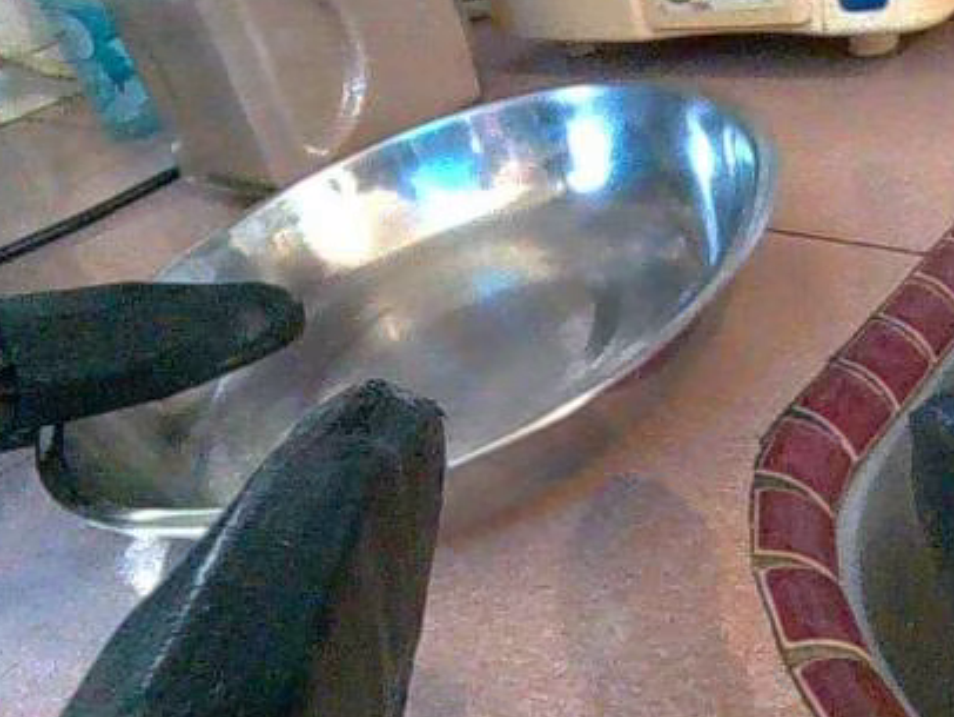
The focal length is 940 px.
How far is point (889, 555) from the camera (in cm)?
19.6
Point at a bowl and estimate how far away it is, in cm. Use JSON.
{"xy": [487, 255], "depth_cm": 28.6}
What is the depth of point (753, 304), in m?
0.240
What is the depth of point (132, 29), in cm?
37.7
